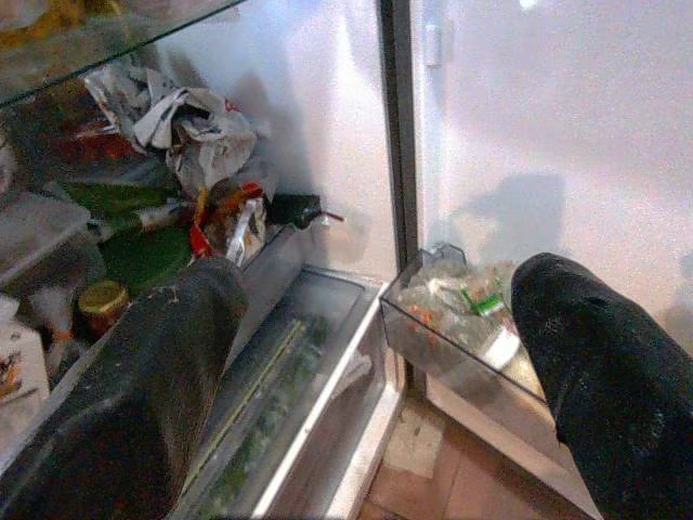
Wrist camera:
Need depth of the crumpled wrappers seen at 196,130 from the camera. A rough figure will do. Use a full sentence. The picture puts the crumpled wrappers seen at 196,130 at a depth of 18 inches.
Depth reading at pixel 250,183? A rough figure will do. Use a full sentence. The picture puts pixel 250,183 at a depth of 21 inches.
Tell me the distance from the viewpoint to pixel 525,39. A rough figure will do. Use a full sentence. Looking through the camera, pixel 525,39 is about 14 inches away.
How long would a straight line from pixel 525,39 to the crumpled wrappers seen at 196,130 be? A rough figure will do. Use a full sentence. From pixel 525,39 to the crumpled wrappers seen at 196,130 it is 13 inches.
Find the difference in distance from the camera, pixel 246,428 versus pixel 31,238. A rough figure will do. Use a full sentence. The depth gap between pixel 31,238 and the farther pixel 246,428 is 5 inches.
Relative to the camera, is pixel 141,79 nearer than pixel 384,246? Yes
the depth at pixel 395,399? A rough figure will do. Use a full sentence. Pixel 395,399 sits 32 inches from the camera.
